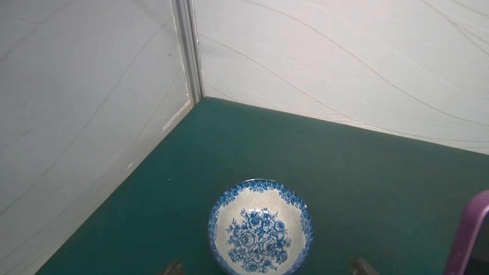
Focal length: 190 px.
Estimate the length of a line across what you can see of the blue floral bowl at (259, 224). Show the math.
Physical size ≈ 11.5 cm
Edges: (208, 224), (313, 239)
Size in the image = √((313 - 208)² + (239 - 224)²) = 106 px
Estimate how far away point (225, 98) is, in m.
0.499
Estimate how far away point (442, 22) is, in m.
0.324
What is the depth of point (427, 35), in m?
0.337
